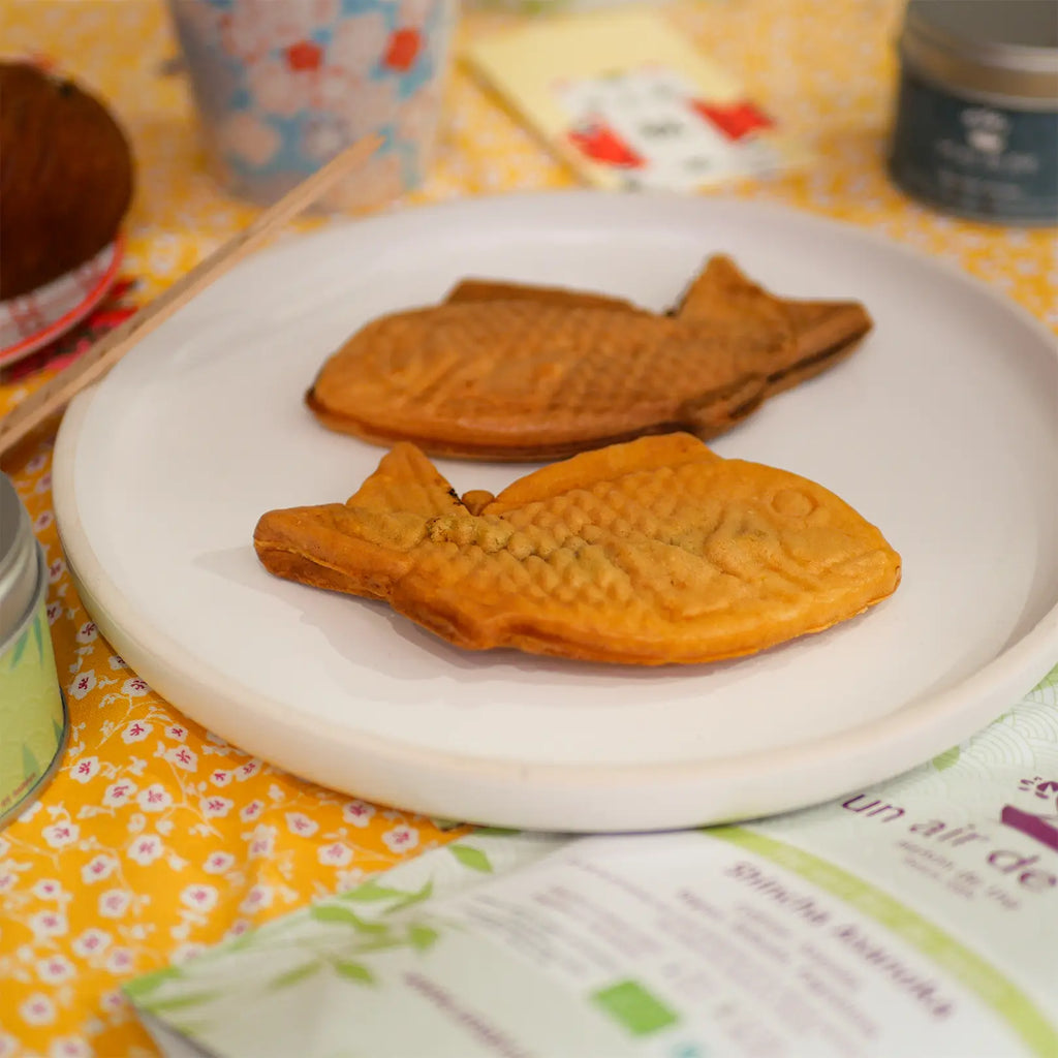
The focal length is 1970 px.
Tell me the distance from the viewpoint to the fish-shaped taiyaki pastry seen at (598, 556).
Answer:
Around 0.437 m.
Tell me the actual length of the fish-shaped taiyaki pastry seen at (598, 556).
Answer:
Around 0.145 m.
